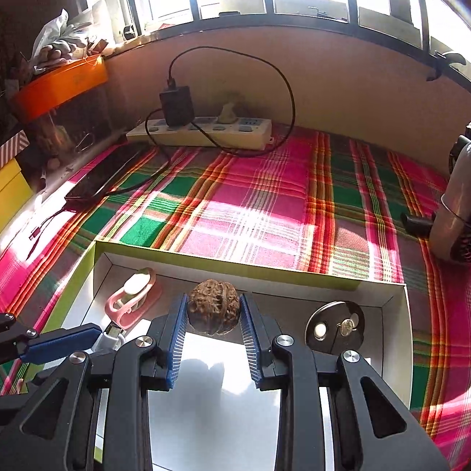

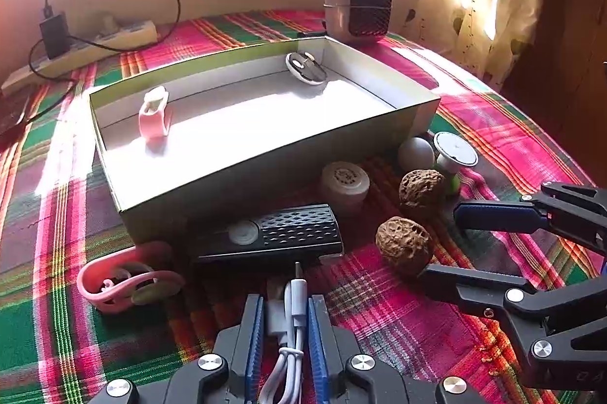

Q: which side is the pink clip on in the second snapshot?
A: Left.
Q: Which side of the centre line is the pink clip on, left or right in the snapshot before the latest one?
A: Left.
